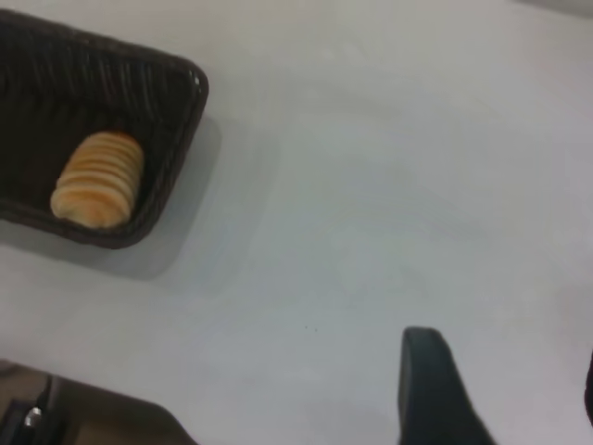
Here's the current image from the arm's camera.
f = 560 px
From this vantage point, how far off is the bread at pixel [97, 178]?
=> Its depth is about 0.485m.
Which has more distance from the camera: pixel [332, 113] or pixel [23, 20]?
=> Pixel [332, 113], it's more distant.
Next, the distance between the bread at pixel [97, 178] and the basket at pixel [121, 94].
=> Close to 0.145m.
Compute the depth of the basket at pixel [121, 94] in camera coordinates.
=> 0.592m or so.
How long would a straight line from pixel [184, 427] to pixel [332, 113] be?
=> I'd say 0.366m.
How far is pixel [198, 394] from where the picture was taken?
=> The depth is 0.518m.
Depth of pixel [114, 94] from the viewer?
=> About 0.595m from the camera.
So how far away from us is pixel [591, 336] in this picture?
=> I'd estimate 0.546m.
